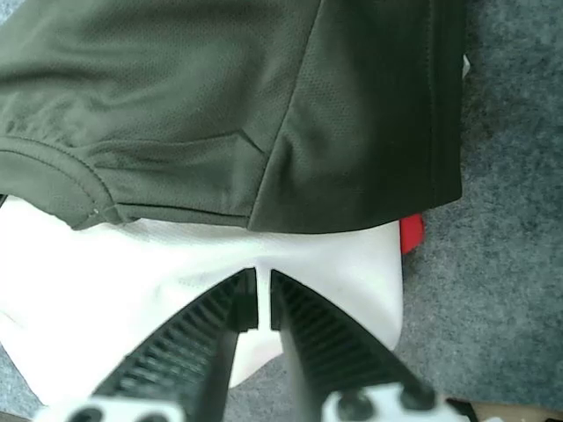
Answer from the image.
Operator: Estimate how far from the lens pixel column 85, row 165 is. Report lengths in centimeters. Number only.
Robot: 15
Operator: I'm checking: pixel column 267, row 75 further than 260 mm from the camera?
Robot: nope
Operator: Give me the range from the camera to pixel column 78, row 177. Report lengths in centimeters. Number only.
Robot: 15
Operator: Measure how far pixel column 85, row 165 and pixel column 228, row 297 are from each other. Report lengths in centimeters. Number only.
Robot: 8
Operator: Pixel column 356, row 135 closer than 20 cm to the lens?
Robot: yep
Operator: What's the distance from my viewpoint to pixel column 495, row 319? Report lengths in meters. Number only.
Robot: 0.22
